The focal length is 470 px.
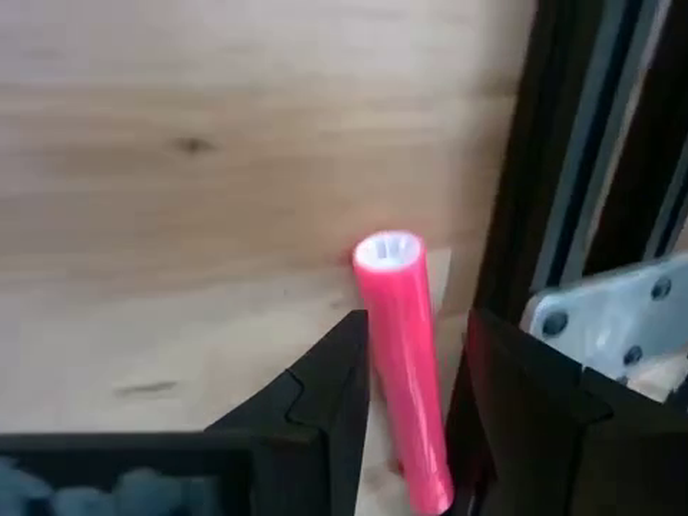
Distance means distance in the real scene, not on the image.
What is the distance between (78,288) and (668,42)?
18.1cm

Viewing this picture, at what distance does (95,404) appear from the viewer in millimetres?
118

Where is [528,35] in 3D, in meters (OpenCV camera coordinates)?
(0.051, -0.061, 0.124)

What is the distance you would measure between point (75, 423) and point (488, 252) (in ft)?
0.405

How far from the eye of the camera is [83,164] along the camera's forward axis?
95 mm

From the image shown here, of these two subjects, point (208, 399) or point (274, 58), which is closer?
point (274, 58)

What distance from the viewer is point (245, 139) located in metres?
0.105

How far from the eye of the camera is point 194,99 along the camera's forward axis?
0.098 meters

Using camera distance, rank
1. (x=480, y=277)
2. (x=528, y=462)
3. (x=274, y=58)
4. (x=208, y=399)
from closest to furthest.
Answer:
(x=528, y=462) < (x=274, y=58) < (x=208, y=399) < (x=480, y=277)

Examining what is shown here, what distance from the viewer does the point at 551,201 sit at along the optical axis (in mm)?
130

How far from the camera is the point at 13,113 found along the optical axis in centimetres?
8.7

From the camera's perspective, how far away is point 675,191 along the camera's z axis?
0.155 m

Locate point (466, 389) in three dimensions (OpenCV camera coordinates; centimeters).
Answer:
(4.4, 4.7, 16.4)

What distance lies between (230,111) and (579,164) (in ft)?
0.315

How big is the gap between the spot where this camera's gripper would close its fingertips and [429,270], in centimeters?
4.0

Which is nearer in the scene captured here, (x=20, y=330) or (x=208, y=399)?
(x=20, y=330)

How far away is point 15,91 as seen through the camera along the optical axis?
0.282 ft

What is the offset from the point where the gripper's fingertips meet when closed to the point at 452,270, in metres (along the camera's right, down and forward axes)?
(0.015, -0.014, 0.041)

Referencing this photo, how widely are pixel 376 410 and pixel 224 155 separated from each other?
0.099 meters

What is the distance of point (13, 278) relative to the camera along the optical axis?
0.099 m

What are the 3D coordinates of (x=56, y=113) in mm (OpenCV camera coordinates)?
(-52, -26, 90)

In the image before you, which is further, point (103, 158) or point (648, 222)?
point (648, 222)

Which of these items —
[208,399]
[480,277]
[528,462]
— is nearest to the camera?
[528,462]

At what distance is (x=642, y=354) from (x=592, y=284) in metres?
0.051

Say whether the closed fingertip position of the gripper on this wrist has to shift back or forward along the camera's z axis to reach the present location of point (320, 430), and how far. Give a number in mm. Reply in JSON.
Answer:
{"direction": "back", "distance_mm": 48}

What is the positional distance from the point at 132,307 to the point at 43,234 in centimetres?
2.4

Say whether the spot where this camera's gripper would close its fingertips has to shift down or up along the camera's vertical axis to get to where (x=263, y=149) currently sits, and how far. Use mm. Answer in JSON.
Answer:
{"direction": "up", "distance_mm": 43}
